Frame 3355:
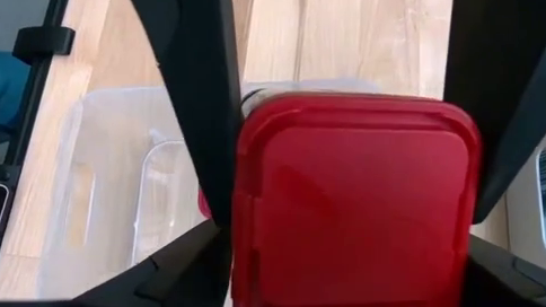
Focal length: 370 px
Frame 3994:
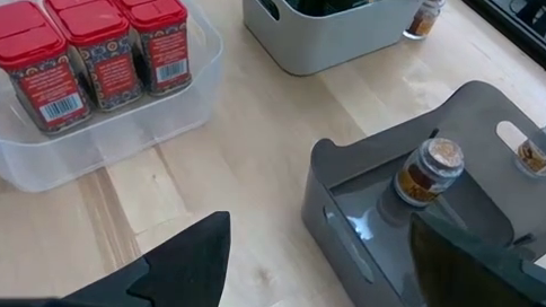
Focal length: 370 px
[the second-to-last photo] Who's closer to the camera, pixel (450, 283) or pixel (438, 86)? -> Pixel (450, 283).
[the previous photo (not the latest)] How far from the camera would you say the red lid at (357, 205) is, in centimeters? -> 6.5 cm.
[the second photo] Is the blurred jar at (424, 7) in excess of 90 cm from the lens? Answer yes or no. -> No.
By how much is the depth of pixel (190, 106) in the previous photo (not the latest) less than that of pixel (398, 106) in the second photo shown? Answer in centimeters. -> 33.7 cm.
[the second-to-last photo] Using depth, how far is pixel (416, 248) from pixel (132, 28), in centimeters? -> 34.1 cm.
